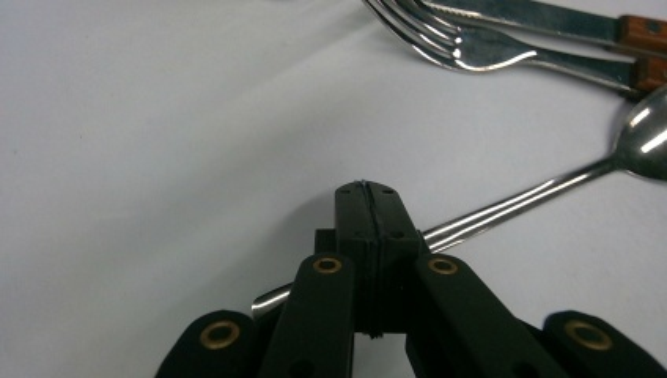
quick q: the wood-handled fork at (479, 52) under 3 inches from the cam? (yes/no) No
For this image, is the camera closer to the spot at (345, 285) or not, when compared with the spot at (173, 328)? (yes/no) Yes
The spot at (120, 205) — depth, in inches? 4.6 inches
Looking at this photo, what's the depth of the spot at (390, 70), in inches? 5.3 inches
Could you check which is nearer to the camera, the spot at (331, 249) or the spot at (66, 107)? The spot at (331, 249)
